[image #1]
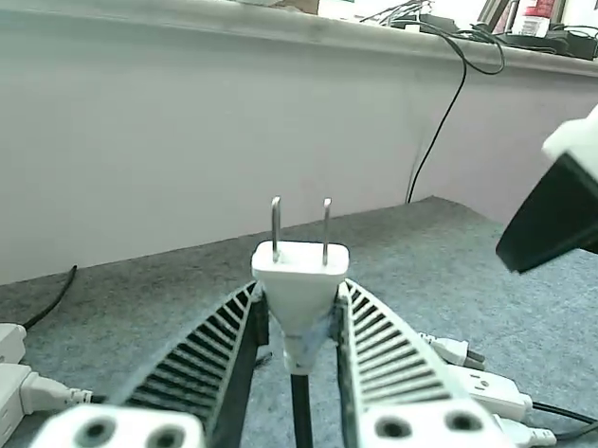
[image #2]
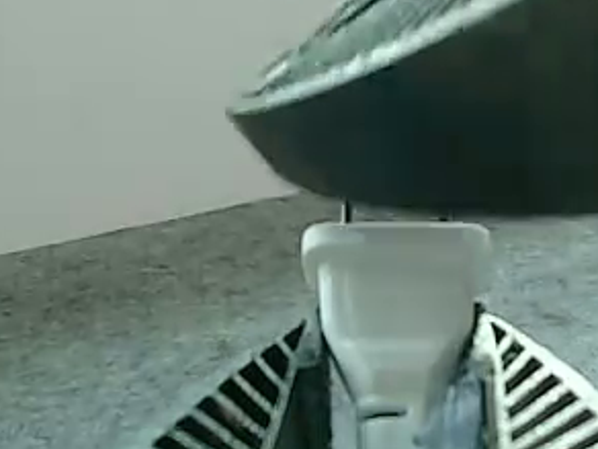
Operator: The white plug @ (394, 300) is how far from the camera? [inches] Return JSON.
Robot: {"answer_in": 4.9}
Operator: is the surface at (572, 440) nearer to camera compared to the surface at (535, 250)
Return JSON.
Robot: {"answer": true}
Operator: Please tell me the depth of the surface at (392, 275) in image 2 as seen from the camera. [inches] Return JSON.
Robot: {"answer_in": 4.9}
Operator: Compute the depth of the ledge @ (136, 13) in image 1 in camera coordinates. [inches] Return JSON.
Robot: {"answer_in": 14.6}
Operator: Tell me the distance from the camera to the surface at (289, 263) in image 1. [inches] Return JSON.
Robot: {"answer_in": 4.8}
